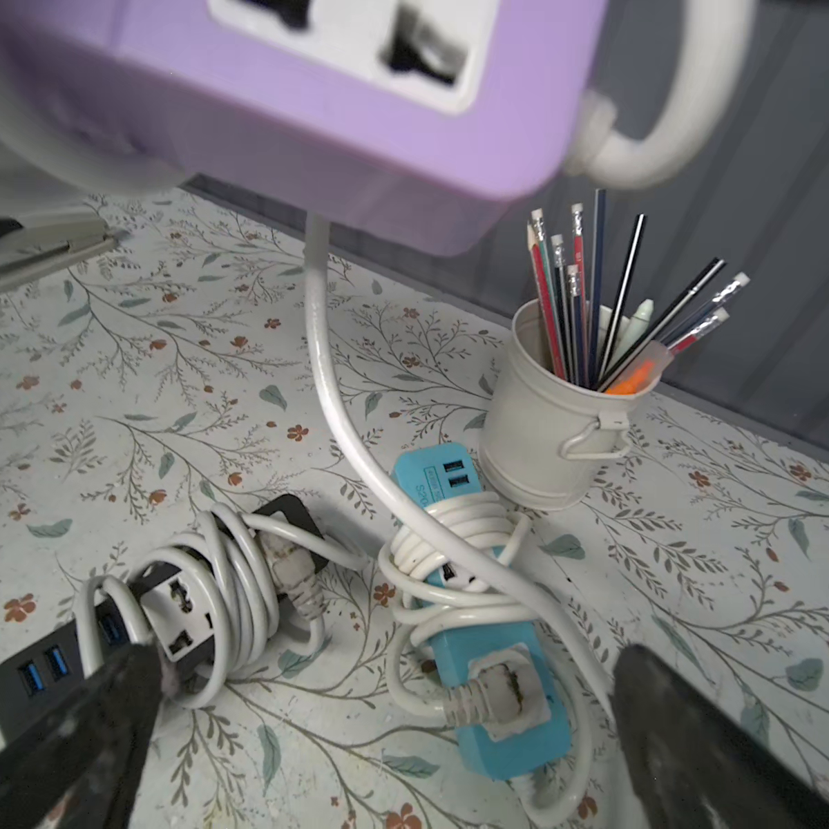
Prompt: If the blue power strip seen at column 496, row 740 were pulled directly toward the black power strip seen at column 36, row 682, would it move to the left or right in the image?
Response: left

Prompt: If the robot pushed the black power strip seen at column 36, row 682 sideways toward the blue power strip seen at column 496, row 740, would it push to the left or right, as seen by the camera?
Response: right

